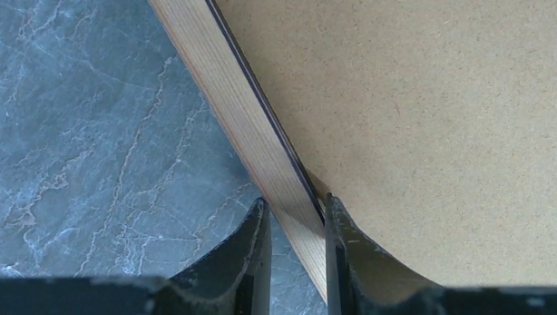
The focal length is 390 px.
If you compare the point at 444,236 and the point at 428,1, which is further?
the point at 444,236

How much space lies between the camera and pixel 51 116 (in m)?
0.151

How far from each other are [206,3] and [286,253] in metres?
0.081

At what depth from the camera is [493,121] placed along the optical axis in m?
0.147

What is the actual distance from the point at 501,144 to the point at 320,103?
0.075m

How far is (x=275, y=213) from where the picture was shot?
0.461ft

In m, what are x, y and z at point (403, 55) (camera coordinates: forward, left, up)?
(0.138, -0.045, 0.037)

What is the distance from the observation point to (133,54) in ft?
0.466

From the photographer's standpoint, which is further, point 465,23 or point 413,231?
point 413,231

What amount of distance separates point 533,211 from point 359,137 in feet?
0.278

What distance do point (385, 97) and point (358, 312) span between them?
0.122 metres

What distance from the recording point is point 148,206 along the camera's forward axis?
165 millimetres

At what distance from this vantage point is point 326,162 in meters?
0.153

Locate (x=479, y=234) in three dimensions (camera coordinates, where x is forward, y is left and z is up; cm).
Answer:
(16.5, -8.7, -3.4)

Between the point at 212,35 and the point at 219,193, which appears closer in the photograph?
the point at 212,35

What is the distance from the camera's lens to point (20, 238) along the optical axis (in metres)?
0.172

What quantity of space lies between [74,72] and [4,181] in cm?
5.6

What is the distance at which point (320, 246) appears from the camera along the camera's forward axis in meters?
0.095

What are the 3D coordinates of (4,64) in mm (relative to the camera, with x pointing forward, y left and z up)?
(144, 96, 33)

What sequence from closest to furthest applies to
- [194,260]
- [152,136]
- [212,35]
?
1. [212,35]
2. [152,136]
3. [194,260]

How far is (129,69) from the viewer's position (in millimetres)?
144

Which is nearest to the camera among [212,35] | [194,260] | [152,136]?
[212,35]

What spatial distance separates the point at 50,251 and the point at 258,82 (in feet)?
0.385
